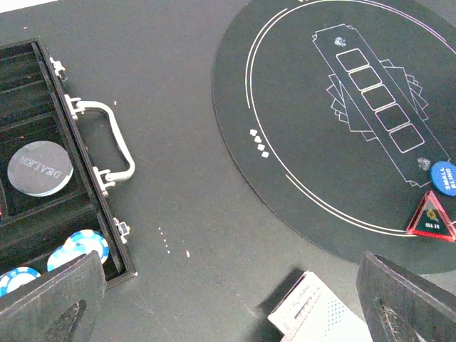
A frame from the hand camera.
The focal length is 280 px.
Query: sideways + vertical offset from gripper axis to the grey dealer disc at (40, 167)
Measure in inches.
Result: To center the grey dealer disc at (40, 167) on the tool axis, the gripper moves 7.9 inches to the left and 1.9 inches down.
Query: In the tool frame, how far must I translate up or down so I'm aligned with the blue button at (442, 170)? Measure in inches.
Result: The up/down offset of the blue button at (442, 170) from the tool axis, in the gripper's frame, is 3.4 inches down.
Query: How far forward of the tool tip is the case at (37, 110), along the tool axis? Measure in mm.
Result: That'd be 234 millimetres.
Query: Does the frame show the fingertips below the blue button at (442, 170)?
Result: Yes.
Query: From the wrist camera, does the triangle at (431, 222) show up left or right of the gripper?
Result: The answer is right.
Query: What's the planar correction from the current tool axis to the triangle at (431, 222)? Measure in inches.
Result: Aligning the claw with the triangle at (431, 222) in gripper coordinates takes 9.8 inches to the right and 5.3 inches down.
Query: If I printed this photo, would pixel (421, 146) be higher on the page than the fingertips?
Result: Yes.
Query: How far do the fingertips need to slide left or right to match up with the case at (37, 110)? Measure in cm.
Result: Roughly 21.8 centimetres to the left.
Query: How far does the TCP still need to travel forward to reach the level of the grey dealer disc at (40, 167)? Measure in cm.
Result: About 19.0 centimetres, forward only.
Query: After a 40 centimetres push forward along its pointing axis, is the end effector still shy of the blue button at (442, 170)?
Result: No
